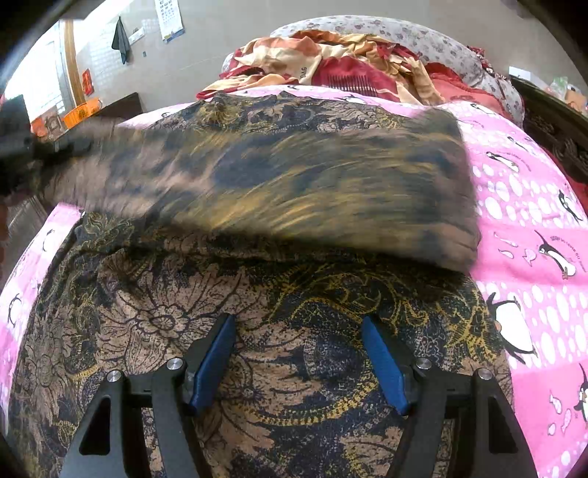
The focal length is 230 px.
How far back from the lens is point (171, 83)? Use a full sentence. In this image, the depth of point (171, 83) is roughly 1.01 meters.
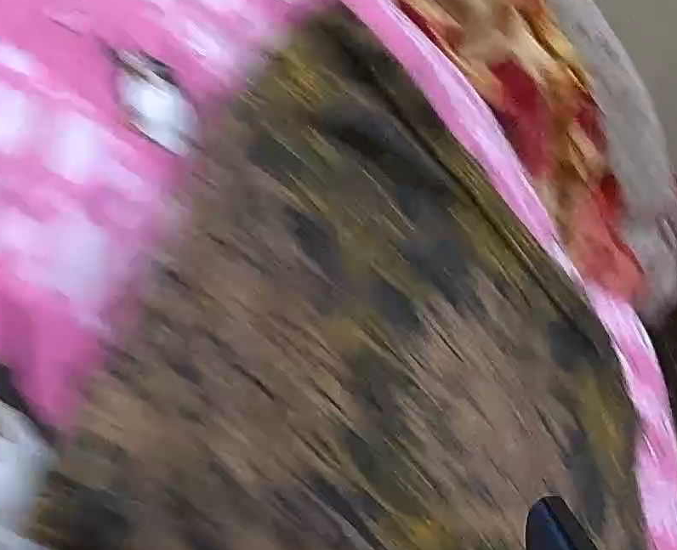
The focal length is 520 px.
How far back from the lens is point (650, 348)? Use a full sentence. In this image, the depth of point (650, 348) is roughly 0.71 meters.
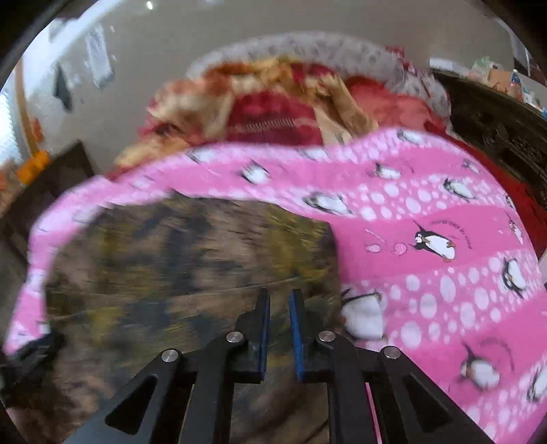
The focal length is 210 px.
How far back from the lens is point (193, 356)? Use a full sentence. In this image, the depth of point (193, 356) is roughly 0.07 meters.
